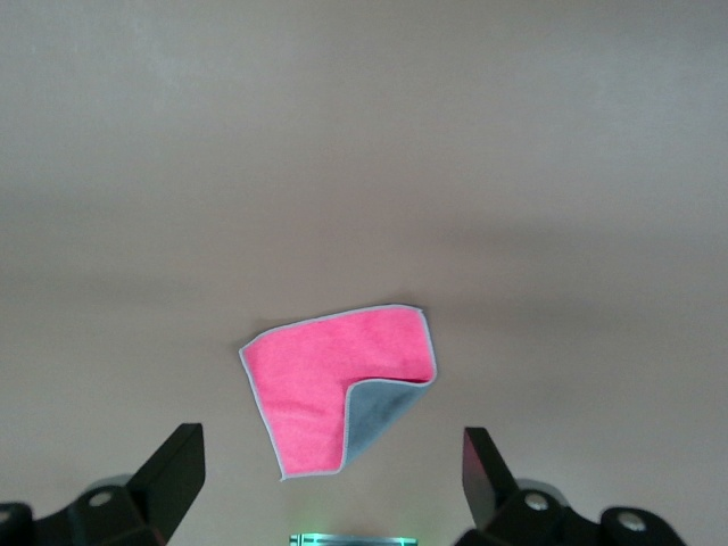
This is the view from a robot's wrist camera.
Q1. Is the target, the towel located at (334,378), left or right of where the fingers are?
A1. left

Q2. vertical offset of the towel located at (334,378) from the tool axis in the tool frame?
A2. down: 0.12 metres

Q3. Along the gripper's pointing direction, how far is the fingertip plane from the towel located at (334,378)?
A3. 0.40 metres

